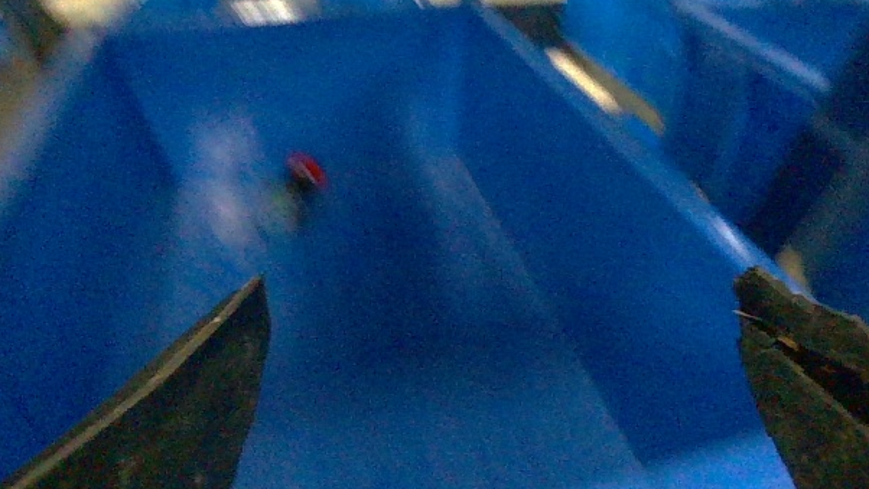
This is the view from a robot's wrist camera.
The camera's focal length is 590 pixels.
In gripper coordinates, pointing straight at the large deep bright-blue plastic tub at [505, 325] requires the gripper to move down.
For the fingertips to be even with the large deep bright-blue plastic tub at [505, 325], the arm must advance 0.256 m.
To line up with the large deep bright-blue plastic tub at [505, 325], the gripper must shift right.
